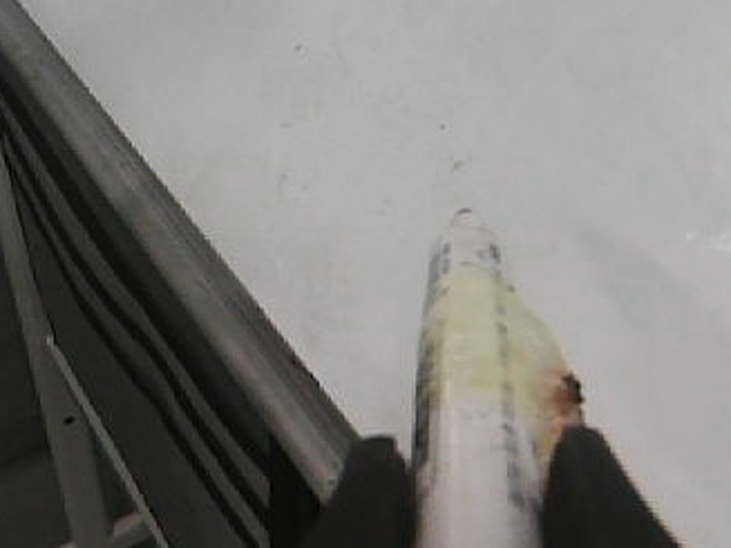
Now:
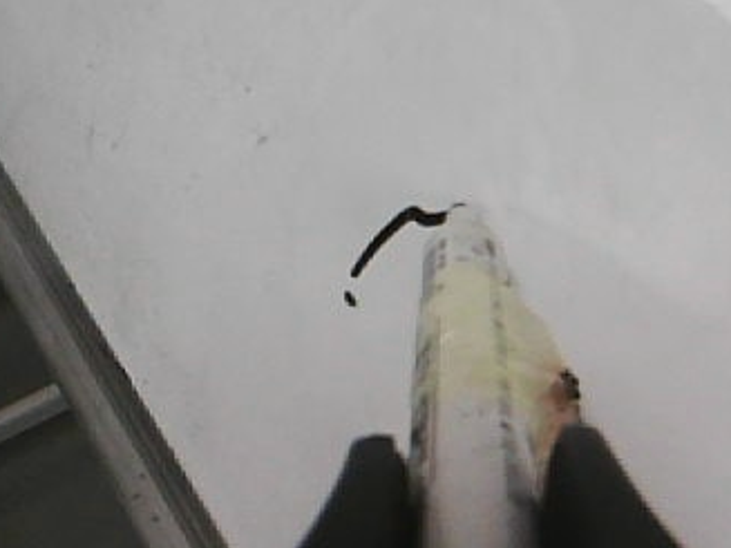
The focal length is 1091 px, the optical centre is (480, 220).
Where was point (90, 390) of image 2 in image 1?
[281, 394]
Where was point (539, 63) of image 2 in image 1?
[718, 78]
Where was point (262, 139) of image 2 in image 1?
[456, 165]
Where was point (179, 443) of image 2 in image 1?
[370, 432]
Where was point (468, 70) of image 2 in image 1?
[652, 90]
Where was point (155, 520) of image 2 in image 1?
hidden
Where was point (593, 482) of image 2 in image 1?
on the gripper
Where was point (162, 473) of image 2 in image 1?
hidden
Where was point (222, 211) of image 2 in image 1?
[416, 228]
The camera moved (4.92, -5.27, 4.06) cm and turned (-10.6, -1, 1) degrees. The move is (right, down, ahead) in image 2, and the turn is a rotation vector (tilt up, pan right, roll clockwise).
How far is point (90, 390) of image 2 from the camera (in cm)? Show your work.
Match in image 1: (281, 394)
Lens distortion: small
Without the rotation = (281, 394) rotated by (10.6, 1, -1) degrees = (304, 194)
Parallax in x = 304 - 90 = 214 px
Pixels from centre = 304 - 480 = -176 px
Depth = (focal length * move right - pixels from centre * move ahead) / parallax = (1091 * 4.92 - (-176) * 4.06) / 214 = (5367.72 - (-714.56)) / 214 = 6082.28 / 214 = 28.4 cm
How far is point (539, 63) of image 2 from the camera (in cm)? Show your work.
Match in image 1: (718, 78)
Lens distortion: small
Without the rotation = (718, 78) rotated by (10.6, 1, -1) degrees = (744, -140)
Parallax in x = 744 - 539 = 205 px
Pixels from centre = 744 - 480 = 264 px
Depth = (focal length * move right - pixels from centre * move ahead) / parallax = (1091 * 4.92 - 264 * 4.06) / 205 = (5367.72 - 1071.84) / 205 = 4295.88 / 205 = 21.0 cm
